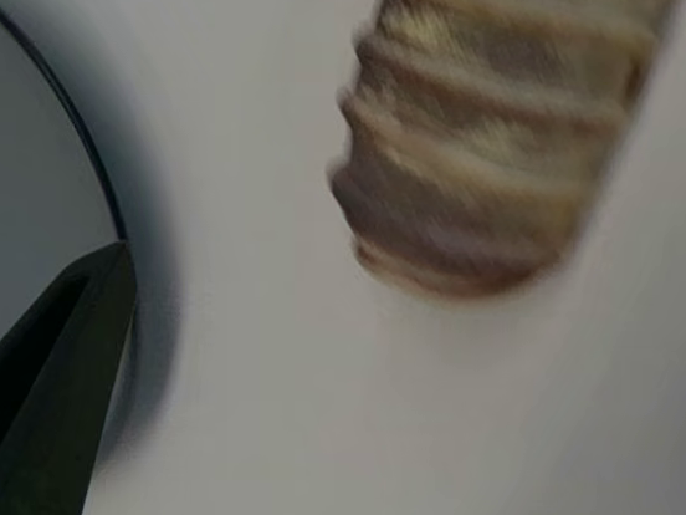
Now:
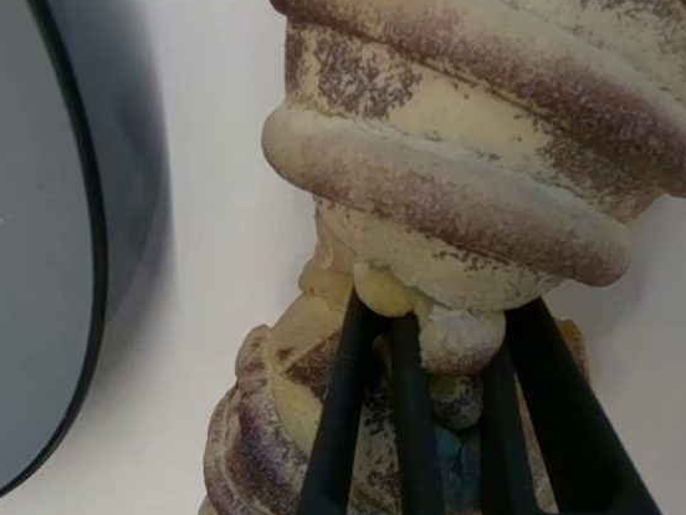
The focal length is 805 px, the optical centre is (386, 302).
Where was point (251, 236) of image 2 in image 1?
[207, 429]
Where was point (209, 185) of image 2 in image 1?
[193, 396]
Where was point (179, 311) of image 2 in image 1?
[157, 452]
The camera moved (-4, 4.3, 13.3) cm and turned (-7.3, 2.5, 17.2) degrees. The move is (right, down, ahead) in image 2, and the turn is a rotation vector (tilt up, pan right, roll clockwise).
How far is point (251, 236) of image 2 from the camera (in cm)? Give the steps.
In image 1: (207, 429)
Lens distortion: small
Without the rotation = (207, 429) rotated by (7.3, -2.5, -17.2) degrees = (204, 380)
Shift in y = 380 - 236 = 144 px
Pixels from centre = 380 - 302 = 78 px
Depth = (focal length × move down - pixels from centre × move ahead) / shift = (805 × 4.3 - 78 × 13.3) / 144 = (3461.5 - 1037.4) / 144 = 2424.1 / 144 = 16.8 cm
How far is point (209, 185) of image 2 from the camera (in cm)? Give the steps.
In image 1: (193, 396)
Lens distortion: small
Without the rotation = (193, 396) rotated by (7.3, -2.5, -17.2) degrees = (180, 353)
Shift in y = 353 - 185 = 168 px
Pixels from centre = 353 - 302 = 51 px
Depth = (focal length × move down - pixels from centre × move ahead) / shift = (805 × 4.3 - 51 × 13.3) / 168 = (3461.5 - 678.3) / 168 = 2783.2 / 168 = 16.6 cm
